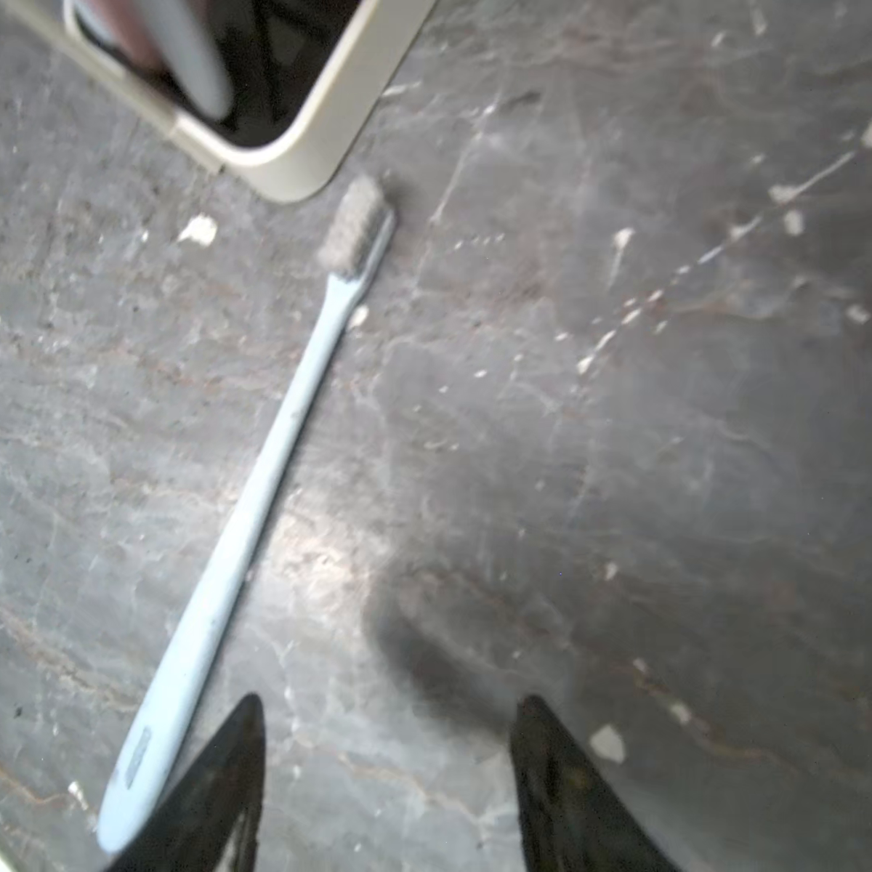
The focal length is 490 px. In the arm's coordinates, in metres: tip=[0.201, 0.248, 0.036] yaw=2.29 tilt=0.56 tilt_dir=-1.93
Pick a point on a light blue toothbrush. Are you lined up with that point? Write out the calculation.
Light blue toothbrush: at (247, 513)
Going straight down, the gripper lands at: (431, 659)
Offset right in the picture ≈ -0.052 m
Offset up in the picture ≈ 0.031 m
Picture right, in the arm's axes = (cos(yaw), sin(yaw)) = (cos(2.29), sin(2.29)) = (-0.659, 0.752)
Picture up, in the arm's axes = (-sin(yaw), cos(yaw)) = (-0.752, -0.659)
Move = offset right × picture right + offset up × picture up = -0.052 × (-0.659, 0.752) + 0.031 × (-0.752, -0.659) = (0.011, -0.060) m
New position = tip + move = (0.201, 0.248) + (0.011, -0.060) = (0.212, 0.188) m
Length of the move = √(0.011² + (-0.060)²) = 0.061 m
Lined up (within 0.02 m)? 0.061 ≥ 0.02, so no
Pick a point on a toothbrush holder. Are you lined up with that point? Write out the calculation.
Toothbrush holder: at (330, 128)
Going straight down, the gripper lands at: (431, 659)
Offset right in the picture ≈ -0.023 m
Offset up in the picture ≈ 0.119 m
Picture right, in the arm's axes = (cos(yaw), sin(yaw)) = (cos(2.29), sin(2.29)) = (-0.659, 0.752)
Picture up, in the arm's axes = (-sin(yaw), cos(yaw)) = (-0.752, -0.659)
Move = offset right × picture right + offset up × picture up = -0.023 × (-0.659, 0.752) + 0.119 × (-0.752, -0.659) = (-0.074, -0.096) m
New position = tip + move = (0.201, 0.248) + (-0.074, -0.096) = (0.127, 0.152) m
Length of the move = √((-0.074)² + (-0.096)²) = 0.121 m
Lined up (within 0.02 m)? 0.121 ≥ 0.02, so no
